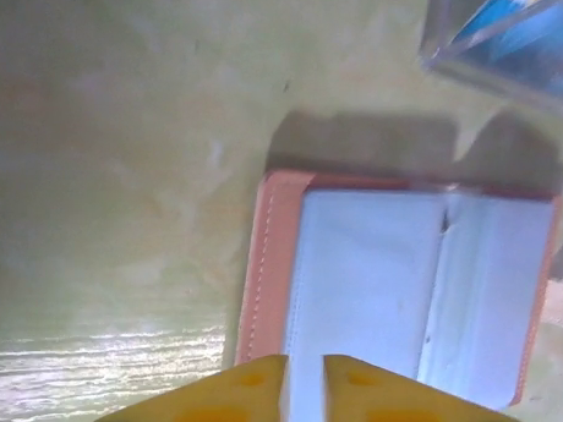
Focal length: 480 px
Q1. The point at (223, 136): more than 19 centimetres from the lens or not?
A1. No

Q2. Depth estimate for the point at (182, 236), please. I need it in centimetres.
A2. 13.3 centimetres

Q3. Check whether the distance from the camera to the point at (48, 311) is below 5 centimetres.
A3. No

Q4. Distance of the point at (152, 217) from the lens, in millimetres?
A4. 127 millimetres

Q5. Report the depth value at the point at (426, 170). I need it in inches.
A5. 6.9 inches

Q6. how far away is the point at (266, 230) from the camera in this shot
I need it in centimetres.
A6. 14.2 centimetres

